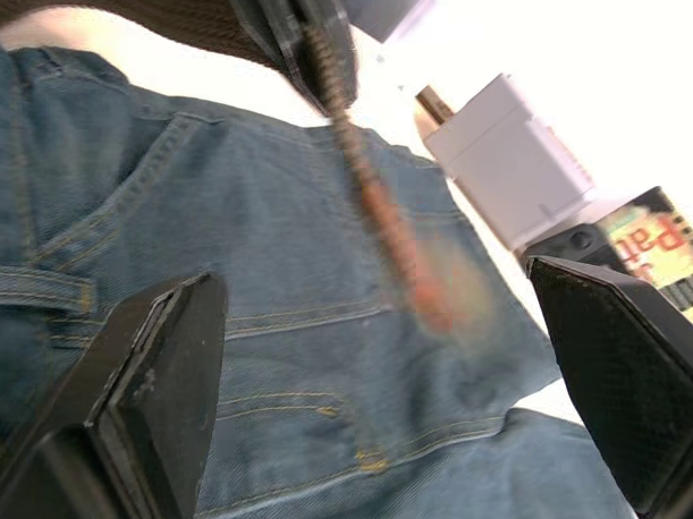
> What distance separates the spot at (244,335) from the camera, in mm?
I'd estimate 209 mm.
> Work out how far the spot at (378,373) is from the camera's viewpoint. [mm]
Close to 257 mm.
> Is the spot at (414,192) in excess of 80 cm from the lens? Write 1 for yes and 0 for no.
0
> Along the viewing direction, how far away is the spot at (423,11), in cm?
Close to 49.5 cm.
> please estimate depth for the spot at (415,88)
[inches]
Its depth is about 20.4 in.
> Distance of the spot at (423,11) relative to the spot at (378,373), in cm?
Just about 42.3 cm.
